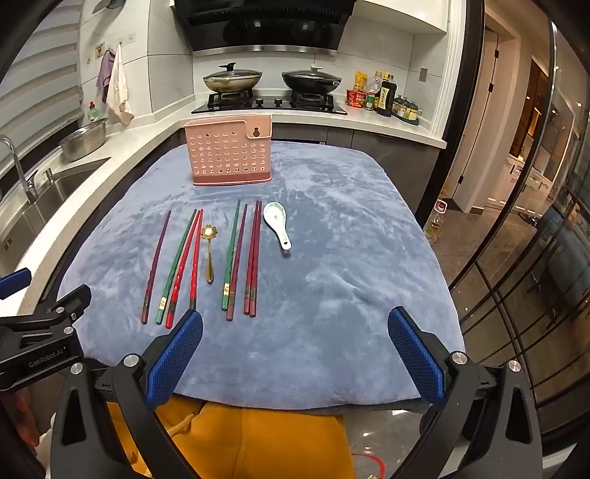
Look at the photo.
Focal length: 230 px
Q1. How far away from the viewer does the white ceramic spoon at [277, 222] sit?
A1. 39.0 centimetres

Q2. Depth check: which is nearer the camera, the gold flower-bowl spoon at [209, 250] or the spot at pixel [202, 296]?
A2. the spot at pixel [202, 296]

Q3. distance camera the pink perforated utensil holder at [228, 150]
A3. 43.6 centimetres

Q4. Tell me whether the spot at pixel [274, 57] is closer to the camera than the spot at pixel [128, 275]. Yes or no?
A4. no

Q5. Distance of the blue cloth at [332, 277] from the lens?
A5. 31.9 centimetres

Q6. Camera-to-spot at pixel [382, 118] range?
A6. 102.8 centimetres

